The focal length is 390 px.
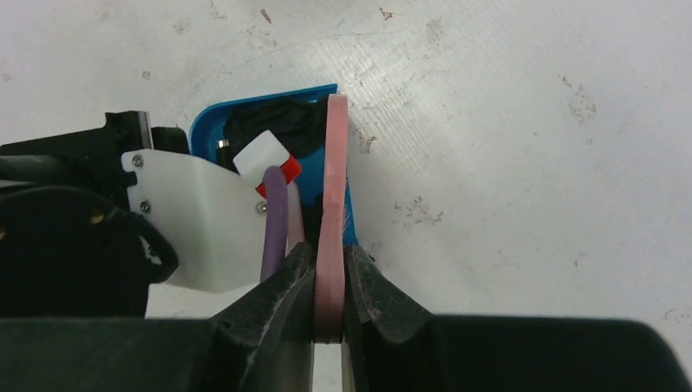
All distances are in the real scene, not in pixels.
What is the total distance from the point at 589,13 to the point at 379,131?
0.17 meters

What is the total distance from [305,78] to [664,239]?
11.72 inches

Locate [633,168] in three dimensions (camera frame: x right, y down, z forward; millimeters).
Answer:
(213, -20, 294)

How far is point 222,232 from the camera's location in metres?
0.15

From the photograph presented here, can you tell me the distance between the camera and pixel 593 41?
28.8 cm

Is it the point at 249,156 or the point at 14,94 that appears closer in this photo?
the point at 249,156

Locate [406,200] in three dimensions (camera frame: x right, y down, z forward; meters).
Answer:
(0.047, 0.004, 0.310)

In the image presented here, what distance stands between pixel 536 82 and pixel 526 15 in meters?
0.05

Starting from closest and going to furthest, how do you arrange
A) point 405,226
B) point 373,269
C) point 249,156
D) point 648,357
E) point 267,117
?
point 648,357, point 373,269, point 249,156, point 267,117, point 405,226

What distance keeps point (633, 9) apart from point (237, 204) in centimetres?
31.1

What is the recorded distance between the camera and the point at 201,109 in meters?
0.32

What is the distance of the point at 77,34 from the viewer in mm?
319

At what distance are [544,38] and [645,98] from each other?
0.277ft

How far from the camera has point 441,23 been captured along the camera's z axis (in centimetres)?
29.5

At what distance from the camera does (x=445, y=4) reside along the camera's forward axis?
0.29 metres

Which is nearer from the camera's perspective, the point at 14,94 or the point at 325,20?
the point at 325,20

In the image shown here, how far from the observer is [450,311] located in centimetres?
31.6

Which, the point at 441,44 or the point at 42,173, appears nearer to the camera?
the point at 42,173

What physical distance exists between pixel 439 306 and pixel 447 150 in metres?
0.12

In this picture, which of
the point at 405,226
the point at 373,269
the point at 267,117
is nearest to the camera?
the point at 373,269

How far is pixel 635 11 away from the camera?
0.28m

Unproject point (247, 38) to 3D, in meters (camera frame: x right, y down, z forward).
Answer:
(-0.077, -0.124, 0.308)

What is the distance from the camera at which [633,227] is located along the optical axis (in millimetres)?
298
